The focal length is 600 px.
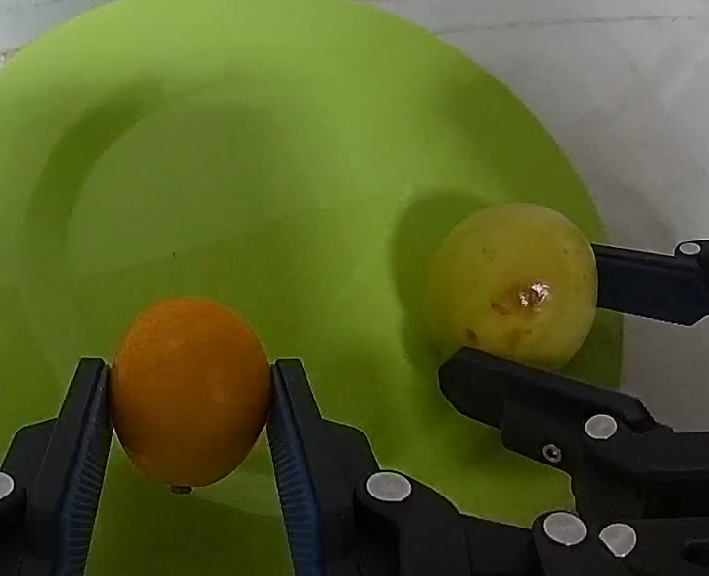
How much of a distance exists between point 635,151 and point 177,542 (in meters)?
0.263

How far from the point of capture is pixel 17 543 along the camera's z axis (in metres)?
0.064

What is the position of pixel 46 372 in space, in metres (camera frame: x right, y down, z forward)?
(-0.074, 0.022, 0.131)

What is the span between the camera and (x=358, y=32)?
21.5cm

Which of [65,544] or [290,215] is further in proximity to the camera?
[290,215]

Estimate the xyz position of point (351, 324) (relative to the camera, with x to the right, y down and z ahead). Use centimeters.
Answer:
(-0.1, 1.1, 17.3)

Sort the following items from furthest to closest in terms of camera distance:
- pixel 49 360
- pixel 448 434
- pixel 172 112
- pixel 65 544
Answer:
1. pixel 172 112
2. pixel 448 434
3. pixel 49 360
4. pixel 65 544

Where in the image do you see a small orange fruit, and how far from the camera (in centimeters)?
[191,391], 10.0 centimeters

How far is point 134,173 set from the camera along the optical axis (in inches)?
6.74

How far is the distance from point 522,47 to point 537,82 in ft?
0.084

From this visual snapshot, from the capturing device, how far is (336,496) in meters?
0.081

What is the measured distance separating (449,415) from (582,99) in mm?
188

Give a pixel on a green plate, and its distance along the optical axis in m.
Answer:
[264, 110], 0.198 m

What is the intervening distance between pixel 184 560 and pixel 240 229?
9.7 cm

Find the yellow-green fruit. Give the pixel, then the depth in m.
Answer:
(511, 284), 0.139 m

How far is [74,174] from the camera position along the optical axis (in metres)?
0.161

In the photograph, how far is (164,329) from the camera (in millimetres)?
106

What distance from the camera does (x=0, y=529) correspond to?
0.208 feet

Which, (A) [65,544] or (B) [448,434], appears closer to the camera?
(A) [65,544]

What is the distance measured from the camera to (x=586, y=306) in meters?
0.144
